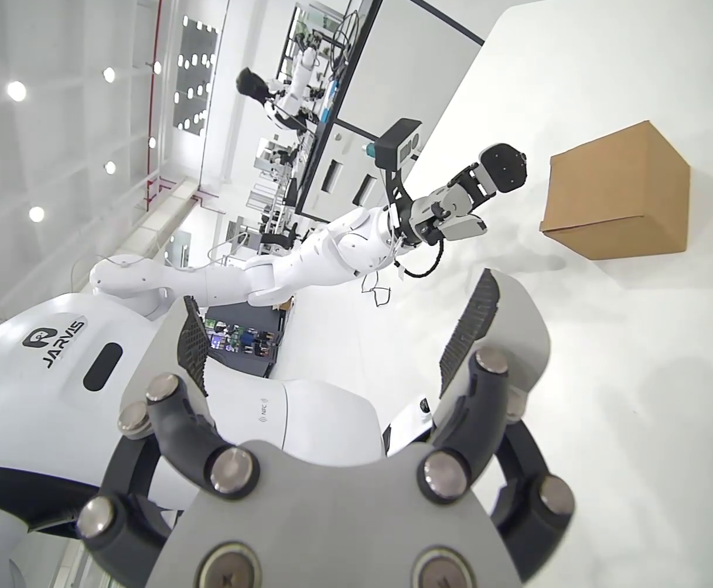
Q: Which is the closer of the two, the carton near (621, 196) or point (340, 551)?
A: Point (340, 551)
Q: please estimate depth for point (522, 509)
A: 7 cm
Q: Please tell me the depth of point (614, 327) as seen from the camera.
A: 26 cm
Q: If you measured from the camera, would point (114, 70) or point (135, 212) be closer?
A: Point (114, 70)
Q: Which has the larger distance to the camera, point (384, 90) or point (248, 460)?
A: Point (384, 90)
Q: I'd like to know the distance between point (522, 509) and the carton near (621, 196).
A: 25 cm
